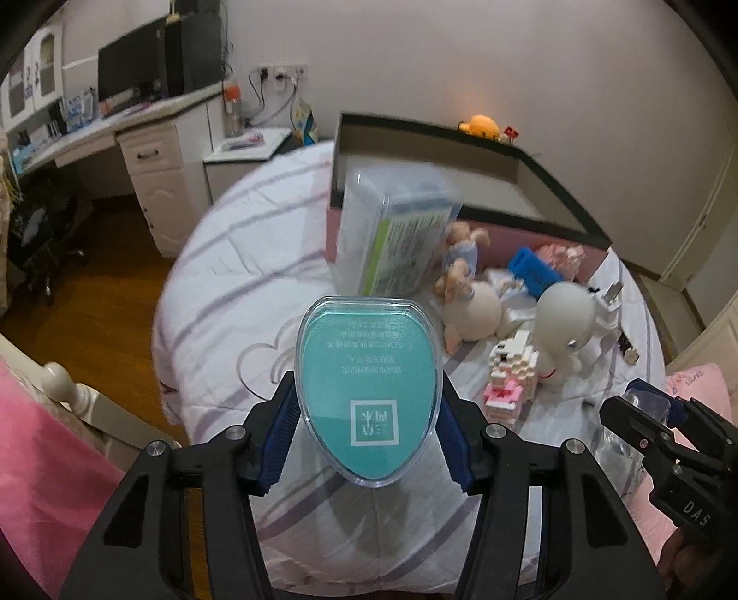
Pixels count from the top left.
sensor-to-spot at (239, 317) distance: 7 in
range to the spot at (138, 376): 31 in
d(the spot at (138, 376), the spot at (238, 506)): 44 in
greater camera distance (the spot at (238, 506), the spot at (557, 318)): The spot at (557, 318)
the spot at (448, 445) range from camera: 3 in
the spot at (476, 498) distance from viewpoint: 5 in
